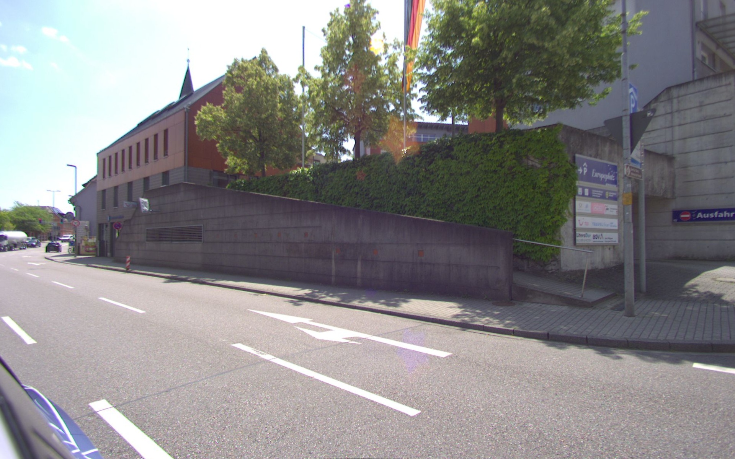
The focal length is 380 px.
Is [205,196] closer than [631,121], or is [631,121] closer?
[631,121]

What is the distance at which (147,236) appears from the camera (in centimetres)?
2205

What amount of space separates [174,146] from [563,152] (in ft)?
76.4

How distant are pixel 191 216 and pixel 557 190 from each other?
51.6 ft

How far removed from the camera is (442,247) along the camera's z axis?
9314 mm

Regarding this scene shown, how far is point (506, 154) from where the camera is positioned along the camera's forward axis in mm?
10500

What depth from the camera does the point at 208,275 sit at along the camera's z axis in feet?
54.2

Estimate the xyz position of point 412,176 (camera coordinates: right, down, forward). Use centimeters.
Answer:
(166, -164, 1256)

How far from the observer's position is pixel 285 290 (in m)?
11.3

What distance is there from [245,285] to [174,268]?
8.75 metres

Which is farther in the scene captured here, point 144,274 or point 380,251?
point 144,274

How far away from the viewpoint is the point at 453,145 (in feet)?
37.2

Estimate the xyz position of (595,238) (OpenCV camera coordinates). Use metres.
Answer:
(6.30, 0.27, 10.29)

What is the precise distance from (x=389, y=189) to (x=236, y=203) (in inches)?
258

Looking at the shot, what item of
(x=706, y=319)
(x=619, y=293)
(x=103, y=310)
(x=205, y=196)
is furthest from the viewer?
(x=205, y=196)

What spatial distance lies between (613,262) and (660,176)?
14.2 feet

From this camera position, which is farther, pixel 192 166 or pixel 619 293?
pixel 192 166

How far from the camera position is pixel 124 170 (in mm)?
31819

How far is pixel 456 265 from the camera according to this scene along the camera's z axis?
9017mm

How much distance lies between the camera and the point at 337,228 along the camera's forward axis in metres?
11.7

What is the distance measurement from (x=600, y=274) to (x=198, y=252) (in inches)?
623

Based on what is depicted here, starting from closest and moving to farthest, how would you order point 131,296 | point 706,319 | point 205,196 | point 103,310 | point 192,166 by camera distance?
point 706,319 → point 103,310 → point 131,296 → point 205,196 → point 192,166

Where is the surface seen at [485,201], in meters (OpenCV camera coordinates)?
(3.50, -0.74, 10.79)
